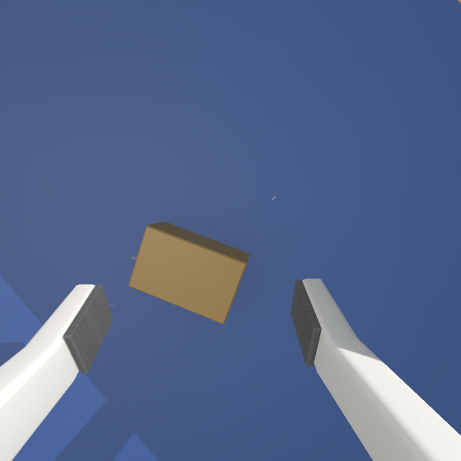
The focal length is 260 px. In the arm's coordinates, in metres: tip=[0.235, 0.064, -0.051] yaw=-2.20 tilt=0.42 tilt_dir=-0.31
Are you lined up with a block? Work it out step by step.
Block: pixel (188, 270)
Where the gripper would land: (206, 290)
Gap right in the picture ~ -0.007 m
Gap up in the picture ~ 0.008 m
Picture right, in the arm's axes = (cos(yaw), sin(yaw)) = (cos(-2.20), sin(-2.20)) = (-0.589, -0.808)
Picture up, in the arm's axes = (-sin(yaw), cos(yaw)) = (0.808, -0.589)
Move = gap right * picture right + gap up * picture up = -0.007 * (-0.589, -0.808) + 0.008 * (0.808, -0.589) = (0.011, 0.001) m
New position = tip + move = (0.235, 0.064) + (0.011, 0.001) = (0.246, 0.065) m
Distance to move = sqrt(0.011**2 + 0.001**2) = 0.011 m
Lined up (within 0.02 m)? 0.011 < 0.02, so yes
